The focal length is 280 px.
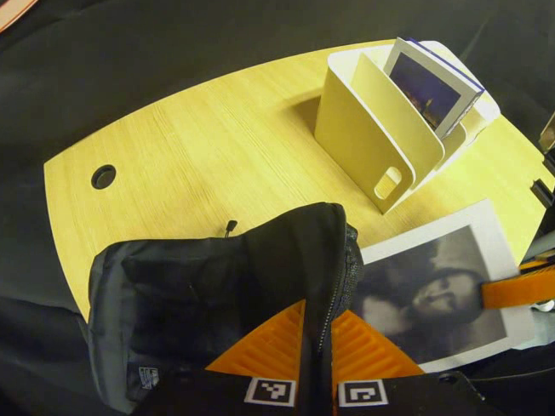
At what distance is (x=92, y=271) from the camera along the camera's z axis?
1.032 ft

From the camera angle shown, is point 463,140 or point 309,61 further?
point 309,61

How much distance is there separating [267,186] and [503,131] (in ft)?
2.512

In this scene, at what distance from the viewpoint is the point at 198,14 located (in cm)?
37.3

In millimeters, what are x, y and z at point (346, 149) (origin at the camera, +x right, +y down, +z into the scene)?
(117, -116, 450)

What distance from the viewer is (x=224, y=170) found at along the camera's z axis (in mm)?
486

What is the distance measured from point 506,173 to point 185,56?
33.24 inches

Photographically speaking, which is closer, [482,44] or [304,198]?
[304,198]

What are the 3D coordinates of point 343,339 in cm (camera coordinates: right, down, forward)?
(2.5, 6.2, 9.8)

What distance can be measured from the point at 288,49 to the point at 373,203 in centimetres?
51.1

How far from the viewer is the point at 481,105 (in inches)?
16.66

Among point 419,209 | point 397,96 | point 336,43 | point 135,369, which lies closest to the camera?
point 135,369

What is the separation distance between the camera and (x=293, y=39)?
0.572 meters

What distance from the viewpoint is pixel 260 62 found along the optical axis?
24.35 inches

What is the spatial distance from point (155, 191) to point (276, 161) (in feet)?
0.766

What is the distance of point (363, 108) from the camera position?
1.130 ft

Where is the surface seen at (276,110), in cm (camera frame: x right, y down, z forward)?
(-0.7, -24.4, 56.5)

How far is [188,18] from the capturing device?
1.214ft

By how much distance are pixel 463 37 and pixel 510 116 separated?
0.523m

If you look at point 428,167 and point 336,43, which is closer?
point 428,167

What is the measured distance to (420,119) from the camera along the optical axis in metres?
0.365

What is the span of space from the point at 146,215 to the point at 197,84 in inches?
14.95

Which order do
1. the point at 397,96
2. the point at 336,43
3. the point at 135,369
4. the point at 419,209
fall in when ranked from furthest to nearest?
the point at 336,43
the point at 419,209
the point at 397,96
the point at 135,369
